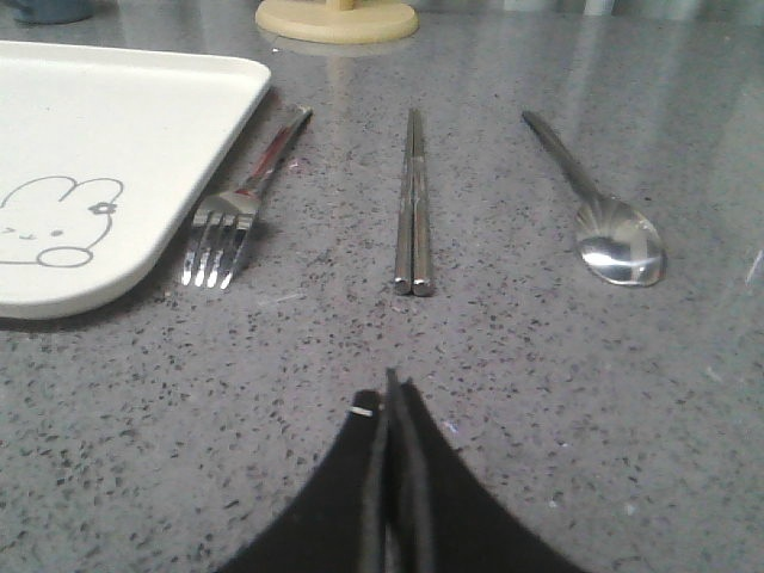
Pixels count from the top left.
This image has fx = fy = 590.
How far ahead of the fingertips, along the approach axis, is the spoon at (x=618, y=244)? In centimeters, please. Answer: 14.7
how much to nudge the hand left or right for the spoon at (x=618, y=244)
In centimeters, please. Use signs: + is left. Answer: -10.0
